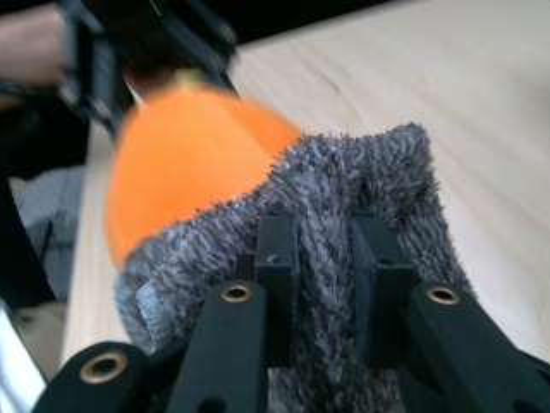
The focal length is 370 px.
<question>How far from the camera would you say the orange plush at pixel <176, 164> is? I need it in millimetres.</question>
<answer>127 millimetres</answer>
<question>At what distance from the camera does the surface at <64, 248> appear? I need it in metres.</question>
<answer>1.303 metres</answer>
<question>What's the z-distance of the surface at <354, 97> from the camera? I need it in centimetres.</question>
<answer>37.5 centimetres</answer>
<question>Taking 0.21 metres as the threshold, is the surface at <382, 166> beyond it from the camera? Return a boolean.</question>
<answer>False</answer>
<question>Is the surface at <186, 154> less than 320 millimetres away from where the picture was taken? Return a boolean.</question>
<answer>True</answer>
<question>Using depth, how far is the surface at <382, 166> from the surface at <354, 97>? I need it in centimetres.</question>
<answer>30.1 centimetres</answer>
